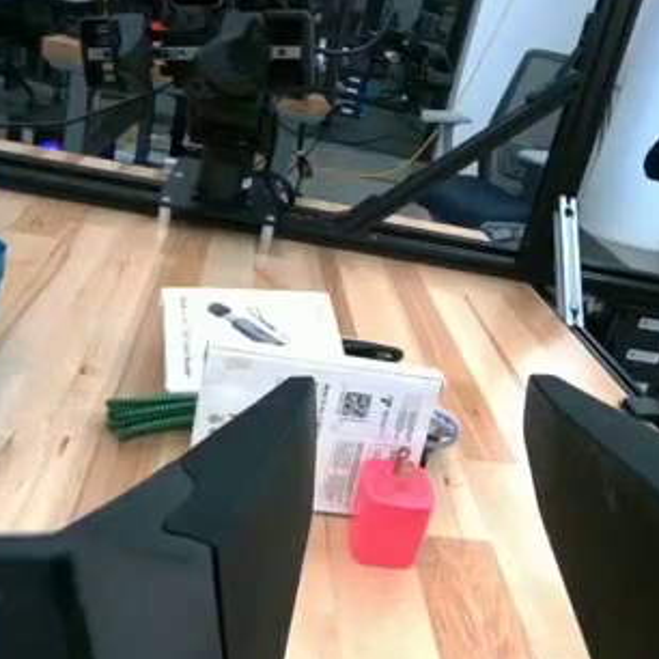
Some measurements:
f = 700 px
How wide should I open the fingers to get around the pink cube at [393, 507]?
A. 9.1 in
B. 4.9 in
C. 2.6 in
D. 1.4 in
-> D
